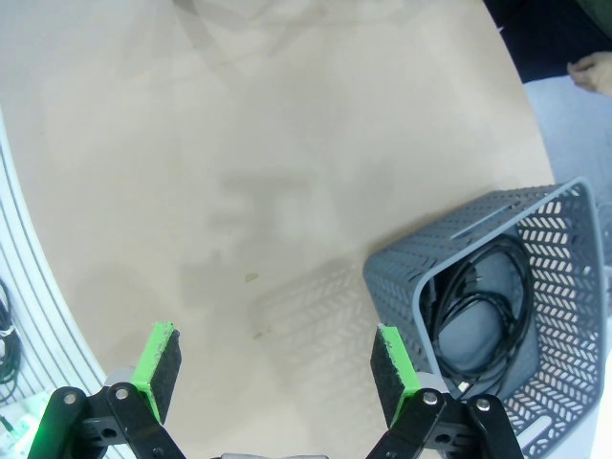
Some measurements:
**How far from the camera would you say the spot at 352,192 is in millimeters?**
Roughly 332 mm.

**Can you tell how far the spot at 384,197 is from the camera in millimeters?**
Roughly 339 mm from the viewpoint.

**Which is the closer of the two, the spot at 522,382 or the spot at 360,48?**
The spot at 360,48 sits closer.

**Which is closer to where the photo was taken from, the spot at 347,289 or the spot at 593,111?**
The spot at 347,289 is in front.

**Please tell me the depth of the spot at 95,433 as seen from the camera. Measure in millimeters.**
It's roughly 75 mm from the lens.

